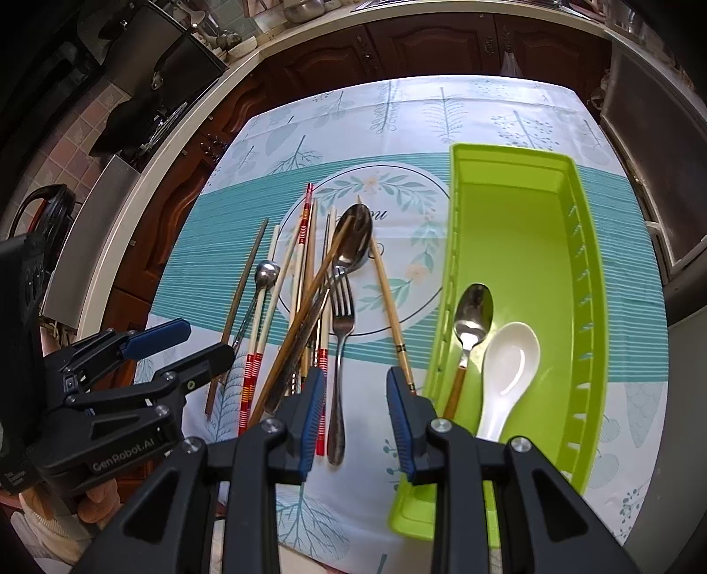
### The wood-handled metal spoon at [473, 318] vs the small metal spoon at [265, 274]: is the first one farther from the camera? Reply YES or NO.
NO

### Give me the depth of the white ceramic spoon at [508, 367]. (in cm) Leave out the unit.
16.4

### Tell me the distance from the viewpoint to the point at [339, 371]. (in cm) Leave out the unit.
21.6

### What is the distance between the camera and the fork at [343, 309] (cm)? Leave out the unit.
23.2

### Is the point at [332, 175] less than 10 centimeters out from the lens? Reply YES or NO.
NO

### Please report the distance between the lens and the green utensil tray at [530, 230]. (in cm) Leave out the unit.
19.4

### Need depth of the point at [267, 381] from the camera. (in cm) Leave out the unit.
22.7

